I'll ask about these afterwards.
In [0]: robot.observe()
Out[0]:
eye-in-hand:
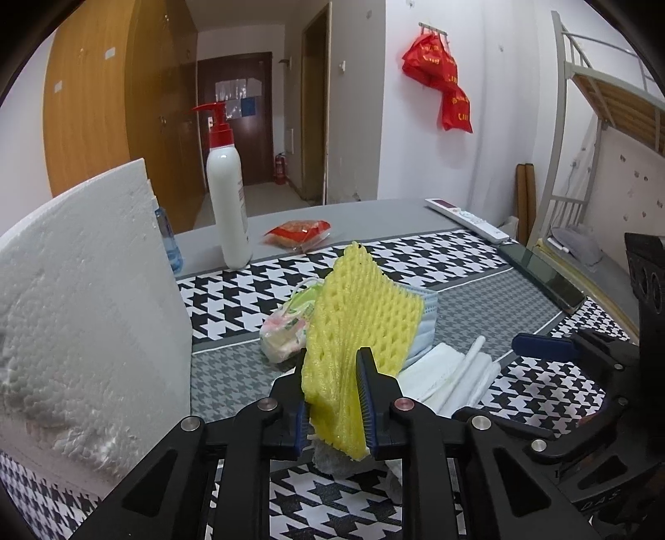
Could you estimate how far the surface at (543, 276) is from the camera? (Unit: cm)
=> 27.6 cm
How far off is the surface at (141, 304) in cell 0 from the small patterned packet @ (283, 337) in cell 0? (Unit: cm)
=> 10.0 cm
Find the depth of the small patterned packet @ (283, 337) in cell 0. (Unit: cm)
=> 17.8 cm
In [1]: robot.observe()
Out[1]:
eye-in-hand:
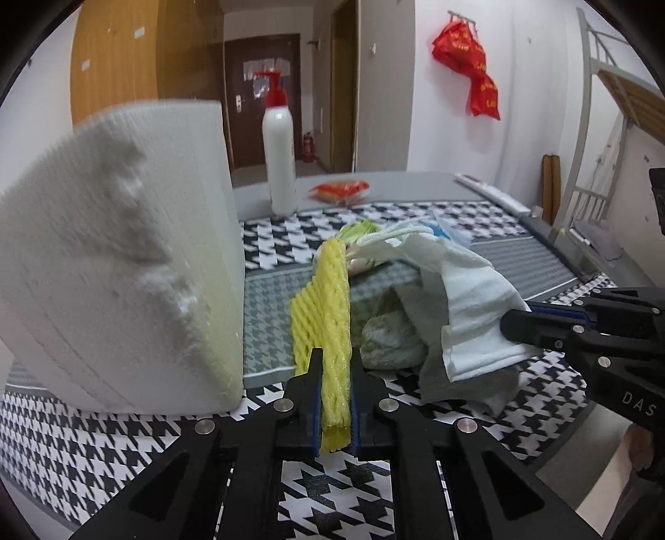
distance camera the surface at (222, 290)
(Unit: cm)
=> 13.8 cm
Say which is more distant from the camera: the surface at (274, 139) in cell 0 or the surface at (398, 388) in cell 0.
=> the surface at (274, 139) in cell 0
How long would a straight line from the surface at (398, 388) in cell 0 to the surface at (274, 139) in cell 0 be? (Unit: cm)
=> 378.9 cm
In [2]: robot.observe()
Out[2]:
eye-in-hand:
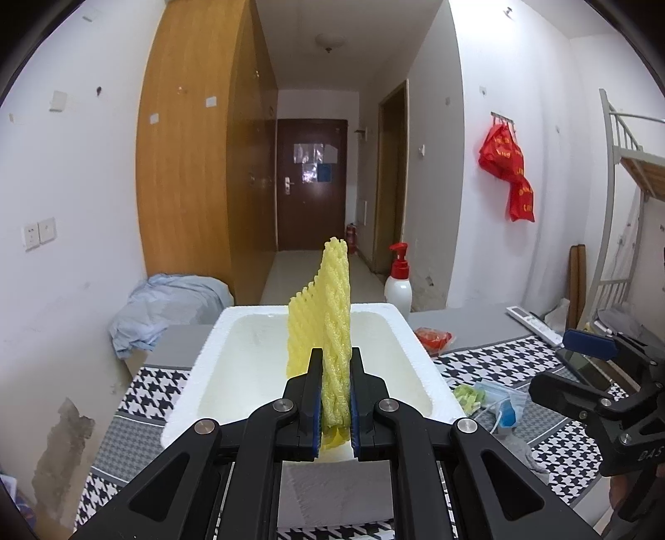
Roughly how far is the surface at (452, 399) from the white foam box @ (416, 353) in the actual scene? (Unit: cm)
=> 5.2 cm
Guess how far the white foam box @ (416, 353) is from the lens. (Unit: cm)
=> 18.5 cm
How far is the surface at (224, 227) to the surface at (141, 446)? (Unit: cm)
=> 119.6 cm
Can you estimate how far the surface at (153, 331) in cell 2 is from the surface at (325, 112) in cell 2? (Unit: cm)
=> 359.4 cm
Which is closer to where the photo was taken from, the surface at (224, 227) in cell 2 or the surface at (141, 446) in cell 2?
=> the surface at (141, 446) in cell 2
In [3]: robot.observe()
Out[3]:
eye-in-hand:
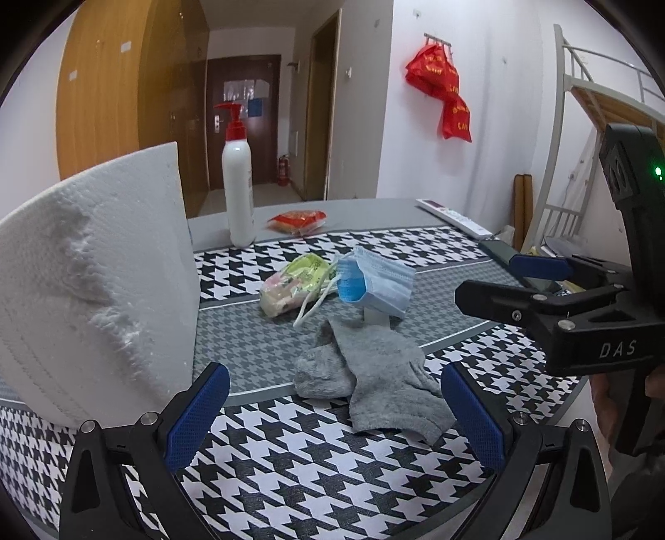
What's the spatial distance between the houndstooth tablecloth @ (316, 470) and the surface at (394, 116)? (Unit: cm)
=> 142.7 cm
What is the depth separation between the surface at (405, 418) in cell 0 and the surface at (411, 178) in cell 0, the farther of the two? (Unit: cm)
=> 123.7 cm
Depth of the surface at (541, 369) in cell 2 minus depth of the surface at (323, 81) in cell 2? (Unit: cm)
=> -230.2 cm
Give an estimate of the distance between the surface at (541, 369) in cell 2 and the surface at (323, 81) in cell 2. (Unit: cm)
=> 381.2 cm
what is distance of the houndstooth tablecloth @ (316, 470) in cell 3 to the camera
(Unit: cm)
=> 12.4 cm
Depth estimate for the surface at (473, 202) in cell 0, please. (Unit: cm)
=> 157.3 cm
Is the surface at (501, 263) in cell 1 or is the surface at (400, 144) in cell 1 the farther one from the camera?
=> the surface at (400, 144) in cell 1
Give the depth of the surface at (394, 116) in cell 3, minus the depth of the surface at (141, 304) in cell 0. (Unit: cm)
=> 97.7 cm
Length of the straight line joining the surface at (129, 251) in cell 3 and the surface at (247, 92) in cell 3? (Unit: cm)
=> 378.4 cm
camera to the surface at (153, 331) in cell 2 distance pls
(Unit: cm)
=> 88.1 cm
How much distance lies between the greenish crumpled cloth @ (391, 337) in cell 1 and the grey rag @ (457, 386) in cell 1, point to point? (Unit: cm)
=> 5.3 cm
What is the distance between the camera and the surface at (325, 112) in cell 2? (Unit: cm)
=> 308.9 cm
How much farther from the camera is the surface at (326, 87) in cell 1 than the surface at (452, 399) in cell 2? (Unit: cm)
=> 205.1 cm
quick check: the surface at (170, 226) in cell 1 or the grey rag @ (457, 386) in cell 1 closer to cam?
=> the surface at (170, 226) in cell 1
